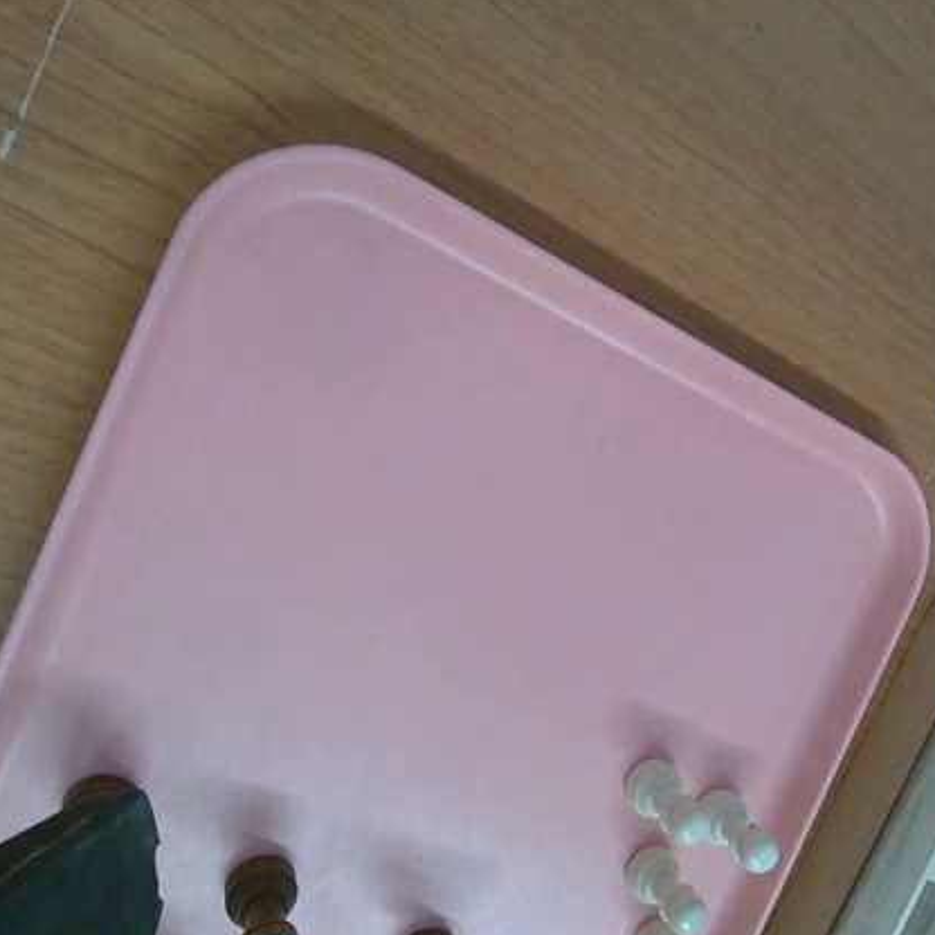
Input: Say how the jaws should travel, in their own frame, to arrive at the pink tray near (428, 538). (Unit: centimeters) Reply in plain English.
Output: Go 3.3 centimeters left, 2.1 centimeters down and 12.3 centimeters forward.
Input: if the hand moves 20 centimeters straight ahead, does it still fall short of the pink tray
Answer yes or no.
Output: No.
